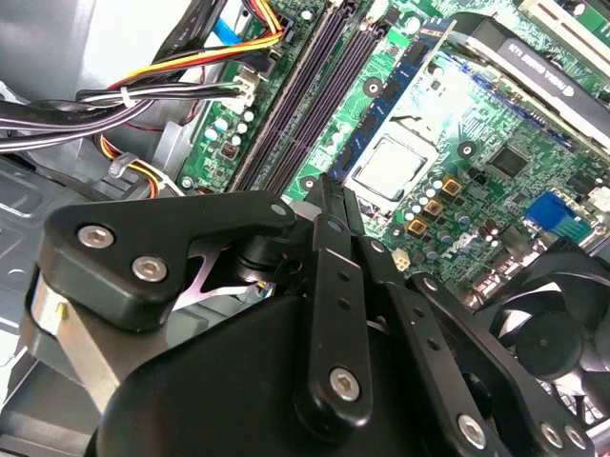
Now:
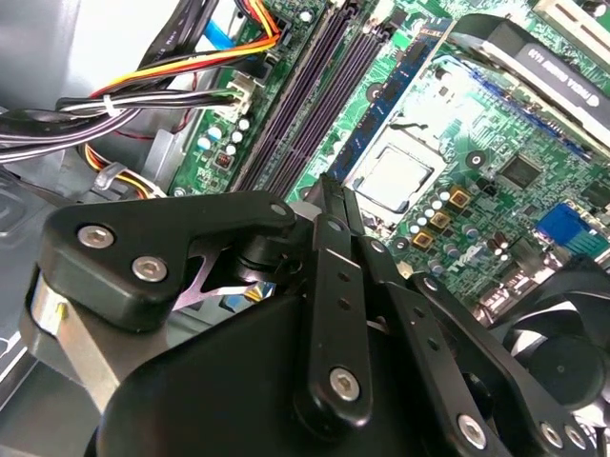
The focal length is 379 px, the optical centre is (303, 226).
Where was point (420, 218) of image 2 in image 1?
[415, 206]
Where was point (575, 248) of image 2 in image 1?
[560, 233]
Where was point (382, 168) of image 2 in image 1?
[379, 158]
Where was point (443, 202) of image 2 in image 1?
[436, 190]
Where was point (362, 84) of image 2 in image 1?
[359, 78]
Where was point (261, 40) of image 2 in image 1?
[265, 37]
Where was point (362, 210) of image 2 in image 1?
[360, 201]
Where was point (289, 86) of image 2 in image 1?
[291, 80]
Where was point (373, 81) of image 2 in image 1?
[369, 75]
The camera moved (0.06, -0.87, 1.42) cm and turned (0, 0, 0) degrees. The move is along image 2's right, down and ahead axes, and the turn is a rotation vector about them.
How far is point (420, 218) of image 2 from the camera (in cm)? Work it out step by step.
In image 1: (415, 206)
Lens distortion: small
Without the rotation = (415, 206) rotated by (0, 0, 0) degrees = (415, 206)
Shift in y = 206 - 218 = -12 px
Pixels from centre = 206 - 226 = -20 px
Depth = (focal length · move down - pixels from centre · move ahead) / shift = (379 · (-0.87) - (-20) · 1.42) / (-12) = (-329.73 - (-28.4)) / (-12) = -301.33 / (-12) = 25.1 cm
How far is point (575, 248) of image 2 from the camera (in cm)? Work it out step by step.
In image 1: (560, 233)
Lens distortion: small
Without the rotation = (560, 233) rotated by (0, 0, 0) degrees = (560, 233)
Shift in x = 560 - 575 = -15 px
Pixels from centre = 560 - 303 = 257 px
Depth = (focal length · move right - pixels from centre · move ahead) / shift = (379 · 0.06 - 257 · 1.42) / (-15) = (22.74 - 364.94) / (-15) = -342.2 / (-15) = 22.8 cm
